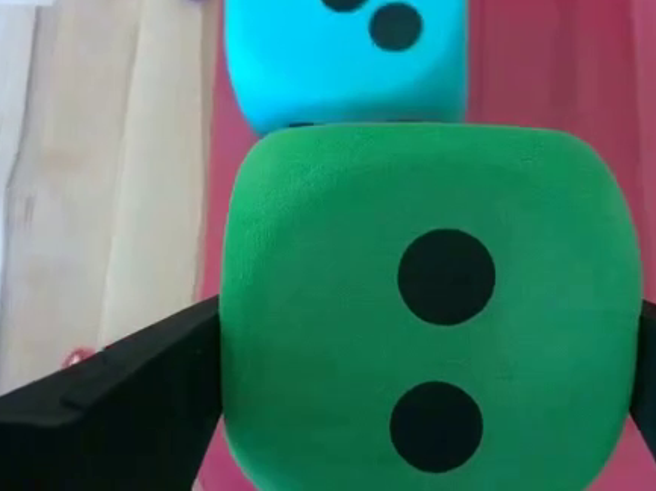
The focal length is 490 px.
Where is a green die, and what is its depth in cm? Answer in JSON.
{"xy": [429, 299], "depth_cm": 8.5}
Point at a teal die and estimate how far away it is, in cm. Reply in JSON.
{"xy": [346, 28], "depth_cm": 15.4}
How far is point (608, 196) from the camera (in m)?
0.087
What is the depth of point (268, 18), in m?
0.157
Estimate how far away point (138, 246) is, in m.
0.234
